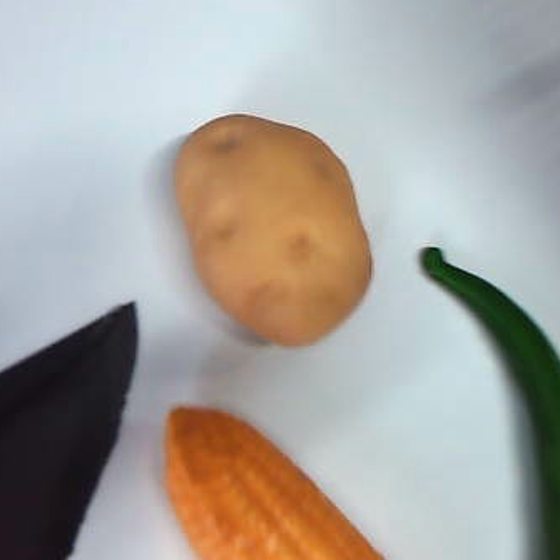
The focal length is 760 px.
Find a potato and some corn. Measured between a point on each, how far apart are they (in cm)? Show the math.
Potato: pixel (274, 229), depth ≈ 26.1 cm
Corn: pixel (253, 515), depth ≈ 23.1 cm
Offset across the image ≈ 8.4 cm
Depth offset = 26.1 − 23.1 = 3.0 cm
Total distance = √(offset across the image² + depth offset²) = √(8.4² + 3.0²) = 8.9 cm
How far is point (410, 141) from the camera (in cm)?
36.2
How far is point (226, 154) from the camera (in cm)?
27.1
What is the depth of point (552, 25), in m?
0.41
